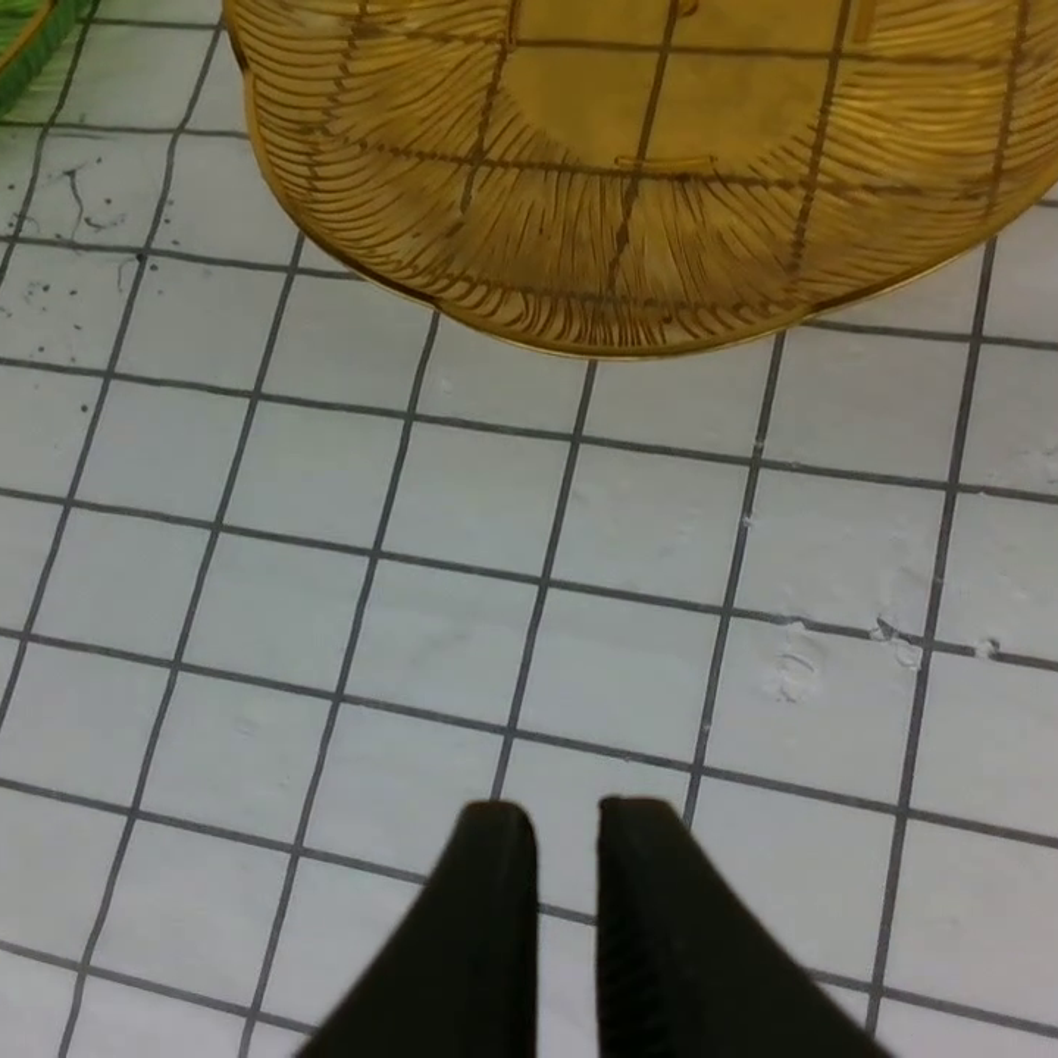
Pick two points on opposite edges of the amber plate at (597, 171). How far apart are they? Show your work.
Physical span ≈ 19.8 cm
Edges: (266, 178), (1057, 178)
Apparent span = 1057 - 266 = 791 px
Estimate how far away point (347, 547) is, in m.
0.36
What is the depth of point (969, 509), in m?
0.33
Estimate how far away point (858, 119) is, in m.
0.36
